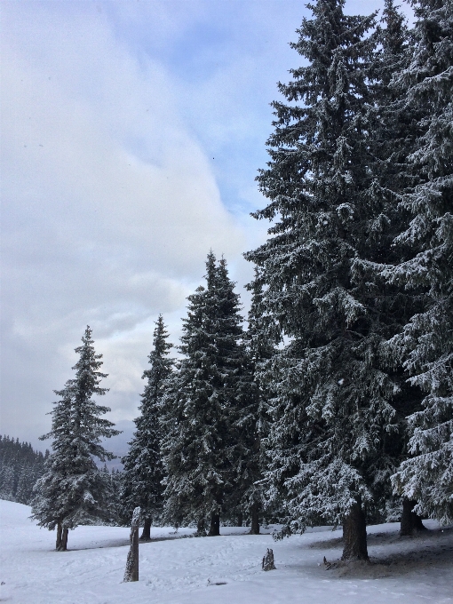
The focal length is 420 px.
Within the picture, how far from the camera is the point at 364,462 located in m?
11.8

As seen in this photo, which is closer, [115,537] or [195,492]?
[195,492]

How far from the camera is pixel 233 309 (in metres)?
27.7

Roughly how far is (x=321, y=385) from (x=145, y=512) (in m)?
19.3

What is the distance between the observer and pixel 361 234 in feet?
42.6

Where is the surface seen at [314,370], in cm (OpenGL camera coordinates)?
(258, -201, -1241)

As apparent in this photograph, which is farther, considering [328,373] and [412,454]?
[328,373]

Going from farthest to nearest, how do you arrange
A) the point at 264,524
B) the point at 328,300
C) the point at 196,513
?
the point at 264,524 > the point at 196,513 > the point at 328,300

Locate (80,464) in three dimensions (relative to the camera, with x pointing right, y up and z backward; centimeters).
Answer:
(-923, -1029, -2683)

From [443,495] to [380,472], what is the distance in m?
2.79

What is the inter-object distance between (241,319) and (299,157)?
14.4m

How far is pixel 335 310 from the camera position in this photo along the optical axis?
12.9 metres

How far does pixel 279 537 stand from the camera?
13039 mm

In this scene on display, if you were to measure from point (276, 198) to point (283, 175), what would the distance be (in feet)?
6.21

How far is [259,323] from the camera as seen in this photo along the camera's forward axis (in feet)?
44.5

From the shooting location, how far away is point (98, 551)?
21016 mm

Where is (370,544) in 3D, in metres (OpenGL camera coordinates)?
(5.50, -9.26, -16.19)

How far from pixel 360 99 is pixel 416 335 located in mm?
8749

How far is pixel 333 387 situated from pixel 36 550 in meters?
24.9

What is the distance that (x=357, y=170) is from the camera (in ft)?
44.8

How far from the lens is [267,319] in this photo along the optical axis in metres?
13.2

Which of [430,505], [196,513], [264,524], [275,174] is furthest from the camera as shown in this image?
[264,524]

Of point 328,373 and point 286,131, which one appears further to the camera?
point 286,131
